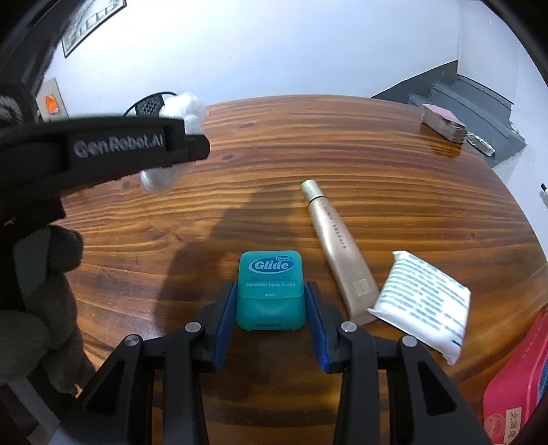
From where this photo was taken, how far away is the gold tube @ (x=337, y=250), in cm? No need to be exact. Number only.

14

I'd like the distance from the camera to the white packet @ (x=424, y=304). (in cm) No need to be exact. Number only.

10

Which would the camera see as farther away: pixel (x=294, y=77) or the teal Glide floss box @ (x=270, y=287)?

pixel (x=294, y=77)

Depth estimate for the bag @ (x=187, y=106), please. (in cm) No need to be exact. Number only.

12

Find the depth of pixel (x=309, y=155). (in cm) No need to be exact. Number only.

25

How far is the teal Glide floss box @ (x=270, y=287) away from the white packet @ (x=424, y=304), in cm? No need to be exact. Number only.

10

